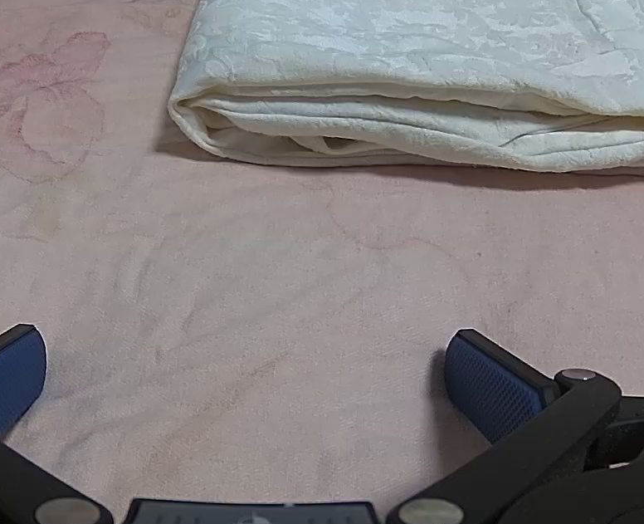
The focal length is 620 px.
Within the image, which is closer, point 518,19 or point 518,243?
point 518,243

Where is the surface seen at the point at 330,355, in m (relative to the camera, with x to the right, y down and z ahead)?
(0.002, 0.022, 0.146)

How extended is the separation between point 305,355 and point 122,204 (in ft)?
0.23

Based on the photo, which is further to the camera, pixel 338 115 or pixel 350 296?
pixel 338 115

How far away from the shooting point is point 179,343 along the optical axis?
14.3 cm

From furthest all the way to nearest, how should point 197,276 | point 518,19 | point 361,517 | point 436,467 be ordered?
point 518,19, point 197,276, point 436,467, point 361,517

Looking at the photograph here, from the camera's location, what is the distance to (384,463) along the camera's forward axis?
12.6 centimetres

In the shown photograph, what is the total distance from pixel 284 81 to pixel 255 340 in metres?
0.08

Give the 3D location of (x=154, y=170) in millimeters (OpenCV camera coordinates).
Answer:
(-51, -28, 183)

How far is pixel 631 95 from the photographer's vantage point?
0.20m

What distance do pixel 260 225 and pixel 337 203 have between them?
0.03 meters

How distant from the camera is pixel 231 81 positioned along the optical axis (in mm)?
181

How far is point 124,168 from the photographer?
0.596 feet

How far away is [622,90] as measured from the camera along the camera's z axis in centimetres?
20.1

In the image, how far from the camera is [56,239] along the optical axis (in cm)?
15.7

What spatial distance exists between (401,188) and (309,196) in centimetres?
2.9

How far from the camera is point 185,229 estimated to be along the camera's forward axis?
167 mm

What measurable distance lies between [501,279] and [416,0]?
5.65 inches

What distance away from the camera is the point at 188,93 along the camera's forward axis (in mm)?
184

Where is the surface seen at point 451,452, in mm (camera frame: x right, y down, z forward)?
(29, 42, 129)

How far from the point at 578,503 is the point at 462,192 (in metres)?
0.14

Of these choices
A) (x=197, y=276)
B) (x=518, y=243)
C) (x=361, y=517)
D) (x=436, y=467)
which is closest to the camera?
(x=361, y=517)

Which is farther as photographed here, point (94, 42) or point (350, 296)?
point (94, 42)
